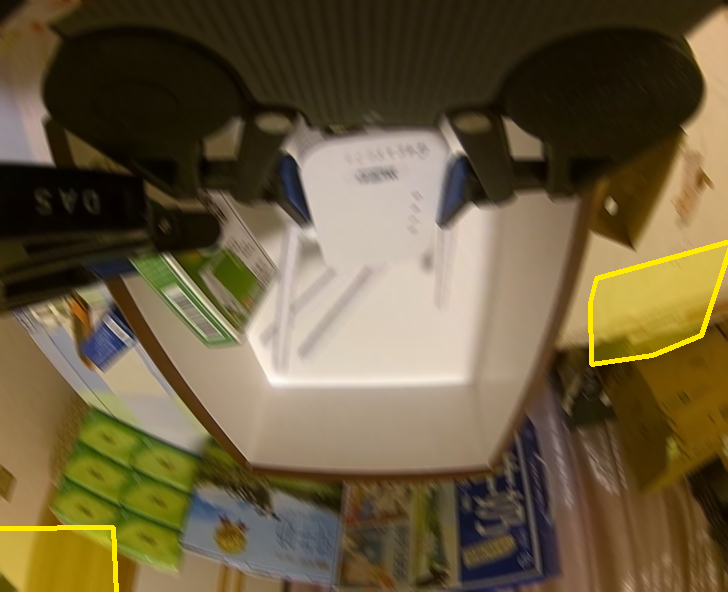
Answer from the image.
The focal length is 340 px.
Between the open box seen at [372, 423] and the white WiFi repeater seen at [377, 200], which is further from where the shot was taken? open box
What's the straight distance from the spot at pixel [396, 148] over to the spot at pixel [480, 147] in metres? 0.041
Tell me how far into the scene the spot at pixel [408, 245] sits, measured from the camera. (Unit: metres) 0.147
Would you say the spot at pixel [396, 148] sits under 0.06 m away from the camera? No
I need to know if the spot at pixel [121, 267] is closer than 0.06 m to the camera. No
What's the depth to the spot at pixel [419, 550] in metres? 0.310
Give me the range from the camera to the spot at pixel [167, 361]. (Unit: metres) 0.200
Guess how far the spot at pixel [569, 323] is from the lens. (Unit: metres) 0.660
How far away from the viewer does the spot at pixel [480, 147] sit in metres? 0.068
